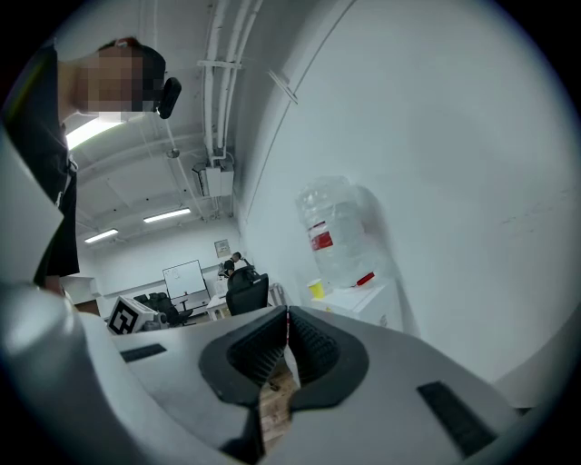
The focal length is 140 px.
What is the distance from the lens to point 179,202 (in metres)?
3.020

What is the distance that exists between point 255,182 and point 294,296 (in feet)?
5.461

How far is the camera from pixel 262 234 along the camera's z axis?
2.168 meters

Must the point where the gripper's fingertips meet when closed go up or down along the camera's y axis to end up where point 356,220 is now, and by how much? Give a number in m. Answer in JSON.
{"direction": "up", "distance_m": 0.123}

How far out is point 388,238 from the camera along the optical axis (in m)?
0.514

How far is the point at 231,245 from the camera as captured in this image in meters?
4.382

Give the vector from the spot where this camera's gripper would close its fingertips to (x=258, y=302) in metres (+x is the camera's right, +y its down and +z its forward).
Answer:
(-0.275, 0.518, 1.008)

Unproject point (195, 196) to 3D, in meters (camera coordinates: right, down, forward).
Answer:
(-2.420, -1.050, 3.003)

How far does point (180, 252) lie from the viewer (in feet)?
11.817

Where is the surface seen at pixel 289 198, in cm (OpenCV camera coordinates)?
(-1.2, -34.6, 117.4)

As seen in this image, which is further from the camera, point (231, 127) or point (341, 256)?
point (231, 127)

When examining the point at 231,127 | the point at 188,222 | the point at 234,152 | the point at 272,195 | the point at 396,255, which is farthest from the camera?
the point at 188,222

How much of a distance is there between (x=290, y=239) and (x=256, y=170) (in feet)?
3.758

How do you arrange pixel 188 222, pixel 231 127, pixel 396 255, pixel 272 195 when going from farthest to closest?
pixel 188 222
pixel 231 127
pixel 272 195
pixel 396 255

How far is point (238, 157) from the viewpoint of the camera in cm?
236.9

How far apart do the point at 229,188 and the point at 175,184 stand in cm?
141.8

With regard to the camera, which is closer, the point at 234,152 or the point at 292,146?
the point at 292,146

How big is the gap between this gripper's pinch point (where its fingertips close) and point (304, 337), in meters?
0.034

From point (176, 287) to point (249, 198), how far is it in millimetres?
3439

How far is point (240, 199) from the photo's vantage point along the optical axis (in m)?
3.187

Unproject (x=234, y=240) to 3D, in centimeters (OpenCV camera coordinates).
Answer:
(-190.1, 8.7, 445.7)

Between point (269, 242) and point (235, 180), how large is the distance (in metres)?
1.973

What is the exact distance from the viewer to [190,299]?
10.974 ft

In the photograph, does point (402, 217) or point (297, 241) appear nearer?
point (402, 217)

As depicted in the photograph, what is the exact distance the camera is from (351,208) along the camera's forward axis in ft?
1.692

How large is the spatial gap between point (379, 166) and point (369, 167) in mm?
43

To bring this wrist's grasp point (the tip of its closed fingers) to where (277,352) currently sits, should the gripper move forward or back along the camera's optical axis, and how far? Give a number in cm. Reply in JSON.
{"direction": "back", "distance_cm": 2.2}
